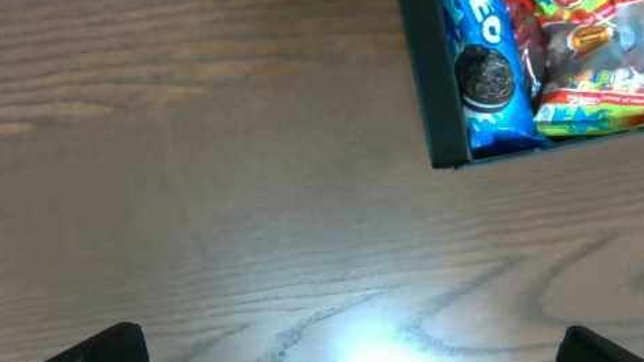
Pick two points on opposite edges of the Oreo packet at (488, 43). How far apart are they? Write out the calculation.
True span: about 3.8 cm
Endpoints: (451, 52), (513, 38)
Apparent span = sqrt((513 - 451)^2 + (52 - 38)^2) = 64 px
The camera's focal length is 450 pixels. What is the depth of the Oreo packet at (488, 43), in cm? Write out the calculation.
Distance from the camera = focal length * true span / apparent span = 450 * 3.8 / 64 = 26.7 cm
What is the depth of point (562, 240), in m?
0.356
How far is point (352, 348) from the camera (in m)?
0.350
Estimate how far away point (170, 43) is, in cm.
33.3
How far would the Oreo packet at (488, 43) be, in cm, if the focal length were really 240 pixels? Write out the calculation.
Distance from the camera = focal length * true span / apparent span = 240 * 3.8 / 64 = 14.2 cm
